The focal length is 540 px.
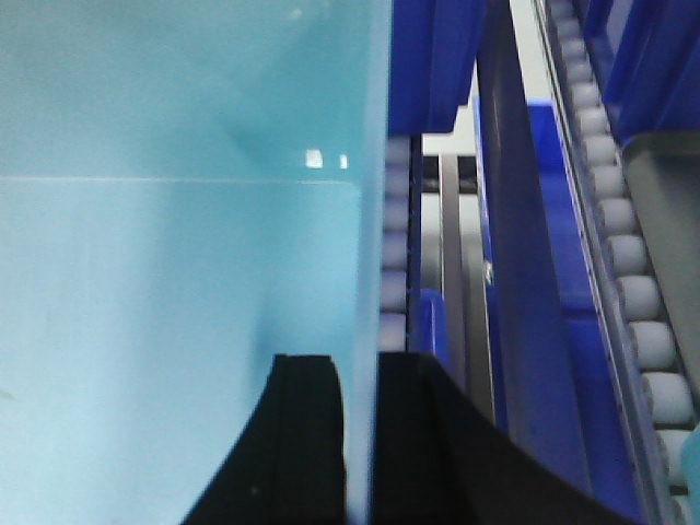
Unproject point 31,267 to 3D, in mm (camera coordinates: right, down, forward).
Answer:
(-133, 10, 228)

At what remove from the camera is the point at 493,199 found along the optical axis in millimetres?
383

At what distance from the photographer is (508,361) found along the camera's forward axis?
0.310 meters

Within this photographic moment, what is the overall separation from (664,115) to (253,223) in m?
0.356

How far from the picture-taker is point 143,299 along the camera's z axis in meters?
0.211

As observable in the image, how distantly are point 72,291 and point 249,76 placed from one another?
0.371 feet

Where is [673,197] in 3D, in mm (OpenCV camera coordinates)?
(242, -35, 407)

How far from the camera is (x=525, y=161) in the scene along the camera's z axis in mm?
393

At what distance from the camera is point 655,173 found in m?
0.421

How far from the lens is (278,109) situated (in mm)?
210

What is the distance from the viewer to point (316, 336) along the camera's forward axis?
8.89 inches

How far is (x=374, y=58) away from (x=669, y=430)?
0.304 m

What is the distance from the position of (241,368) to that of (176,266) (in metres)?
0.049

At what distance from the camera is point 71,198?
0.236 m

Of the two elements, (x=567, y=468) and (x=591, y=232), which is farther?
(x=591, y=232)

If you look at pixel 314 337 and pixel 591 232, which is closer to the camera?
pixel 314 337

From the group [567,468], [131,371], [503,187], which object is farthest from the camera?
[503,187]

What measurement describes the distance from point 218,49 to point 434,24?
20.7cm

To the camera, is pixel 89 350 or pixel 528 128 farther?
pixel 528 128

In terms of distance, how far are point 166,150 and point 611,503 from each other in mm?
310

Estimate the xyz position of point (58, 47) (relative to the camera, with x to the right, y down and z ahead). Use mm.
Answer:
(-114, -77, 213)

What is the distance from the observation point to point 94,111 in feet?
0.724

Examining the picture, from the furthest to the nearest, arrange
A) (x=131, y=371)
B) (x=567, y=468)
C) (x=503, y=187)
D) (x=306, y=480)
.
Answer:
(x=503, y=187), (x=567, y=468), (x=131, y=371), (x=306, y=480)
